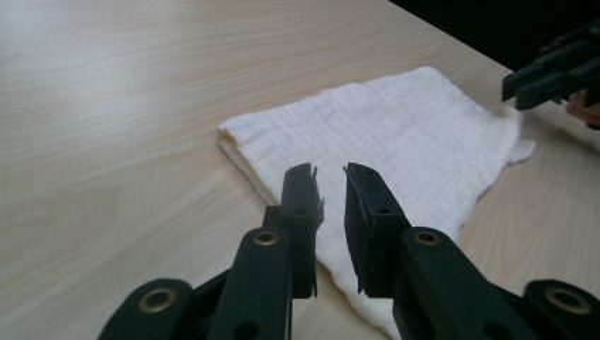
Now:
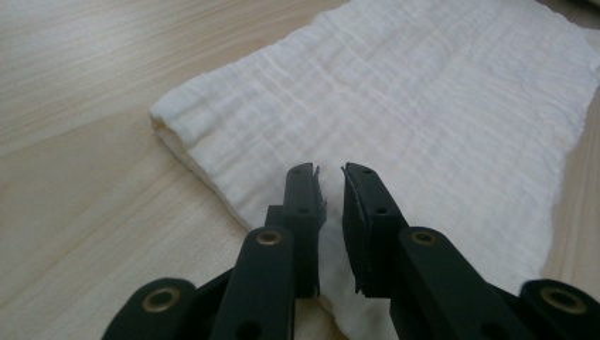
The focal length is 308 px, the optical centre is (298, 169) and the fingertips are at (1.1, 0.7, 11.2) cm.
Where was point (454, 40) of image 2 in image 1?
[413, 117]
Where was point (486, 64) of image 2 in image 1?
[432, 135]
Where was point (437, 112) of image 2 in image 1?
[393, 157]
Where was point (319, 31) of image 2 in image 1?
[322, 99]
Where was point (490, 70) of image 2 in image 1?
[434, 139]
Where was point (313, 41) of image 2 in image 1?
[318, 104]
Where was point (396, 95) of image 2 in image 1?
[367, 142]
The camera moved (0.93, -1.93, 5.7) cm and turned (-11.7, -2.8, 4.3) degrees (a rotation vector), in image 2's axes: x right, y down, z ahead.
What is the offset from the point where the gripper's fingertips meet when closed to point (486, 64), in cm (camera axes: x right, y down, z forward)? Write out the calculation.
Same point in image 1: (432, 135)
Lens distortion: small
Without the rotation = (432, 135) rotated by (11.7, 2.8, -4.3) degrees = (452, 56)
Parallax in x = 452 - 486 = -34 px
Pixels from centre = 452 - 298 = 154 px
Depth = (focal length × move right - pixels from centre × move ahead) / parallax = (308 × 0.93 - 154 × 5.7) / (-34) = (286.44 - 877.8) / (-34) = -591.36 / (-34) = 17.4 cm
Right of the camera = (x - centre x) × depth / focal length = (486 - 298) × 17.4 / 308 = 10.6 cm
Down from the camera = (y - centre y) × depth / focal length = (64 - 169) × 17.4 / 308 = -5.9 cm
Offset = (right, down, depth) - fingertips = (10.6, -5.9, 17.4) - (1.1, 0.7, 11.2) = (9.5, -6.6, 6.2) cm
Between the fingers? no
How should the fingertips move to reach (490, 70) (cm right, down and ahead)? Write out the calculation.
Same point in image 1: (434, 139)
Lens distortion: small
Without the rotation = (434, 139) rotated by (11.7, 2.8, -4.3) degrees = (454, 60)
Parallax in x = 454 - 490 = -36 px
Pixels from centre = 454 - 298 = 156 px
Depth = (focal length × move right - pixels from centre × move ahead) / parallax = (308 × 0.93 - 156 × 5.7) / (-36) = (286.44 - 889.2) / (-36) = -602.76 / (-36) = 16.7 cm
Right of the camera ≈ 10.5 cm
Down from the camera ≈ -5.5 cm
Offset = (right, down, depth) - fingertips = (10.5, -5.5, 16.7) - (1.1, 0.7, 11.2) = (9.4, -6.2, 5.5) cm
Between the fingers? no
